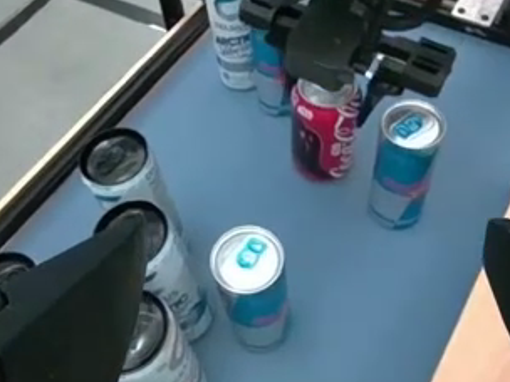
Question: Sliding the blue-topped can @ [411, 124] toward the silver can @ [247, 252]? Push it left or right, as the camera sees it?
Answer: left

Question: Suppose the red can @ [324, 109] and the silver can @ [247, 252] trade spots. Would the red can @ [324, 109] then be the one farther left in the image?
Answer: yes

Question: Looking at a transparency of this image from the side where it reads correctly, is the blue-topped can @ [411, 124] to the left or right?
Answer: right

